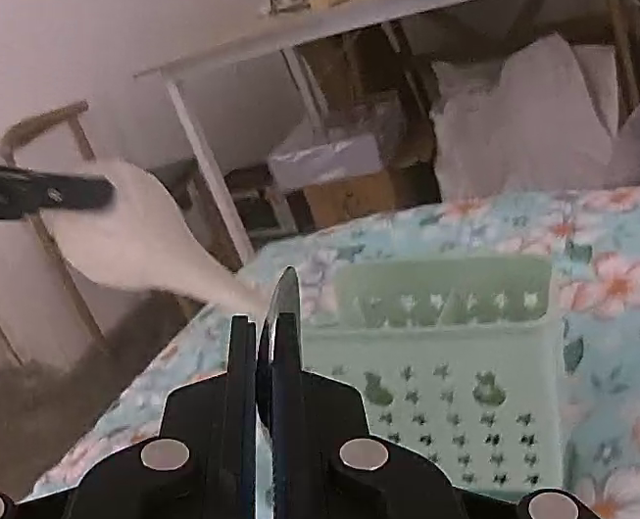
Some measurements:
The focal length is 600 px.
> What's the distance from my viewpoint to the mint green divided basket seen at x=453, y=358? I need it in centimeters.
The mint green divided basket seen at x=453, y=358 sits about 27.5 centimeters away.
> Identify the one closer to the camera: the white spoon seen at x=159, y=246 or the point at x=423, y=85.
The nearer one is the white spoon seen at x=159, y=246.
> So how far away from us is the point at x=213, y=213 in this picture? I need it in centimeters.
Roughly 211.4 centimeters from the viewpoint.
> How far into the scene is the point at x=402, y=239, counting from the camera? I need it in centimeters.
Approximately 60.6 centimeters.
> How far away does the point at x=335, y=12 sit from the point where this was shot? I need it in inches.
Maybe 41.7 inches.
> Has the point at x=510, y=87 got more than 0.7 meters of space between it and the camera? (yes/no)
Yes.
